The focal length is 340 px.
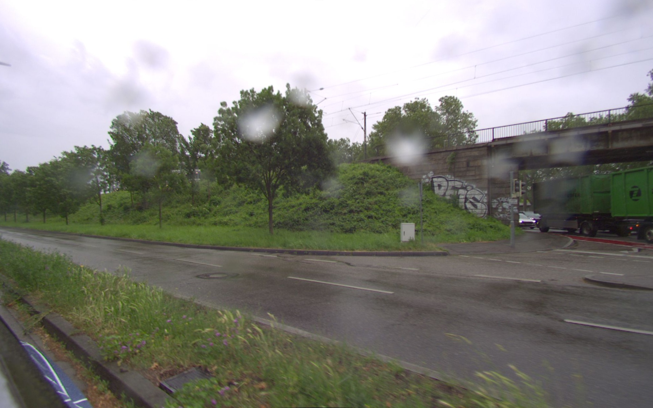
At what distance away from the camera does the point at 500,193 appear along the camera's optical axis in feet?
79.6

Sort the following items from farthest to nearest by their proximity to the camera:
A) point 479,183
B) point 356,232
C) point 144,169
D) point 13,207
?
1. point 13,207
2. point 144,169
3. point 479,183
4. point 356,232

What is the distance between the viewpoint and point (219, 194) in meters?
39.4

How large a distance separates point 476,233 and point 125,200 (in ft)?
187

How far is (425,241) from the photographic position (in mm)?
16671

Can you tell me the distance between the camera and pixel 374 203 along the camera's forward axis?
23605 millimetres

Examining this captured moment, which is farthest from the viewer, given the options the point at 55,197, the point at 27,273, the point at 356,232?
the point at 55,197

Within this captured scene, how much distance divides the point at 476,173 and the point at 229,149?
17.8 meters

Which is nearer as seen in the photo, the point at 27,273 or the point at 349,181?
the point at 27,273

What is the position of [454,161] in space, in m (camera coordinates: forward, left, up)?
(25.97, -10.19, 3.07)

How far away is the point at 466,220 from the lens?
844 inches

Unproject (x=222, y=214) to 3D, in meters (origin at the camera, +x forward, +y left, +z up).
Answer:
(31.55, 9.23, -1.04)

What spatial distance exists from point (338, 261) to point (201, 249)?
7.50m

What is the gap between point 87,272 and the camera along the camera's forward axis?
7555mm

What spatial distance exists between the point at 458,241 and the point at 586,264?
6.95 m

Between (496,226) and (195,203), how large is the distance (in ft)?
102

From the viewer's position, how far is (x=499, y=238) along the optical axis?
1869 cm

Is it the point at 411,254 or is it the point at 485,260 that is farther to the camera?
the point at 411,254

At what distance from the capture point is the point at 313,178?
1844 cm

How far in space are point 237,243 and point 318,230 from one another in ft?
19.3

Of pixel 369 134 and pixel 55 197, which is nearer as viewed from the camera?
pixel 55 197

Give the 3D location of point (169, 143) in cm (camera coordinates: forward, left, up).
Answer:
(4733, 2113, 807)

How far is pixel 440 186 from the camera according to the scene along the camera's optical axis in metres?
26.6
